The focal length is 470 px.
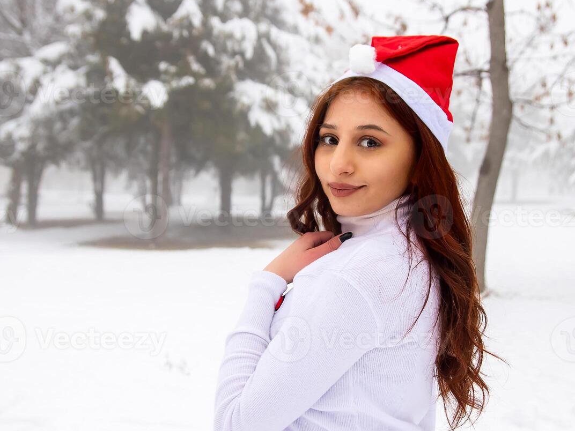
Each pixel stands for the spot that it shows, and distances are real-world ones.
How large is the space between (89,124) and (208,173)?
4735mm

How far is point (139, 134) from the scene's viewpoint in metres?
12.4

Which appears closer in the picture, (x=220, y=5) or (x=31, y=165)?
(x=220, y=5)

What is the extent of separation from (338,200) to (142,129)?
11722mm

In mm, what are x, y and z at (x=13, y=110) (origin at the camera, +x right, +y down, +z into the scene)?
(-6878, -2629, 12597)

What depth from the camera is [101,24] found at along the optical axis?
1086 centimetres

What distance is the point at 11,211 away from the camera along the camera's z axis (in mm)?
13447

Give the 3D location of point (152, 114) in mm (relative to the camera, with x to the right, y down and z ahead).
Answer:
(-3104, -2315, 11280)

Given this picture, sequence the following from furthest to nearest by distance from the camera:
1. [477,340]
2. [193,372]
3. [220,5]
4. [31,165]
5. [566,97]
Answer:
[31,165], [220,5], [566,97], [193,372], [477,340]

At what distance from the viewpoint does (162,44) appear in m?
11.3

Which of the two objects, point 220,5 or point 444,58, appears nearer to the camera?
point 444,58

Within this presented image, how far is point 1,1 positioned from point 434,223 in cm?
1498

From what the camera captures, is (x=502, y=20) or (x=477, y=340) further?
(x=502, y=20)

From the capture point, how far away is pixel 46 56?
11192mm

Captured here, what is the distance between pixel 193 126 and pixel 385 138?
10.6 m

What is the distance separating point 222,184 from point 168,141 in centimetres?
262

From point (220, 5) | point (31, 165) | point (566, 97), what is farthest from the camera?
point (31, 165)

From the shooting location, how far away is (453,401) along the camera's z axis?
153 centimetres

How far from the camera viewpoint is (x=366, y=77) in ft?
3.53

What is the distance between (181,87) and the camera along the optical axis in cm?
1069

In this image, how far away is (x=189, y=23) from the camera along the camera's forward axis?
10.8m

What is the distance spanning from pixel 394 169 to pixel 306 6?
5.45 metres

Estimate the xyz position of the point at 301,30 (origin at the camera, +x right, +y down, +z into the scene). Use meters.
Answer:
(0.38, -4.75, 12.32)
